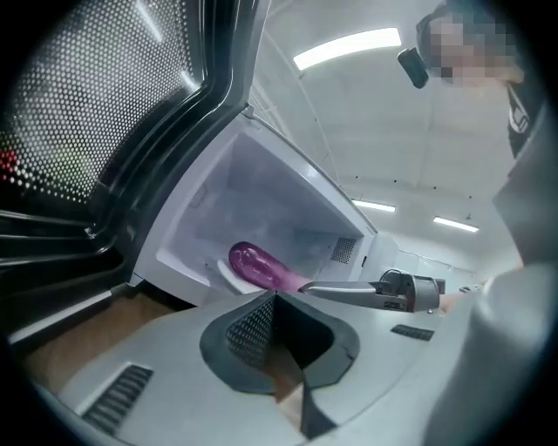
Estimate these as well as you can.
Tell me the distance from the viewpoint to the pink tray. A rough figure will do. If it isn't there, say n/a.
n/a
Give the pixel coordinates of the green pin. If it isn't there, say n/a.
n/a
